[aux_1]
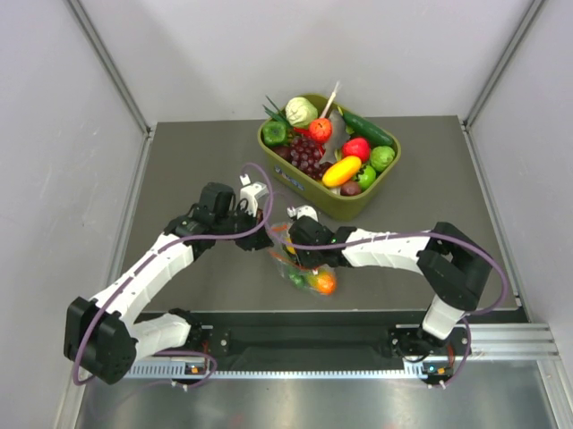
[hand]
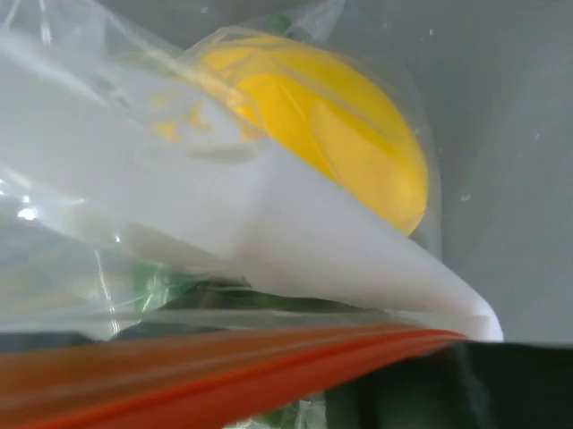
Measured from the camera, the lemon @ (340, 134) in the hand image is 11cm away.
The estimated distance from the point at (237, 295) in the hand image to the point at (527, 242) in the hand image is 13cm.
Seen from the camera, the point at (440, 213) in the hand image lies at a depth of 15cm.
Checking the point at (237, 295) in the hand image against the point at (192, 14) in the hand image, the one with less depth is the point at (237, 295) in the hand image.
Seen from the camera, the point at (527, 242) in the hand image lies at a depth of 15cm.
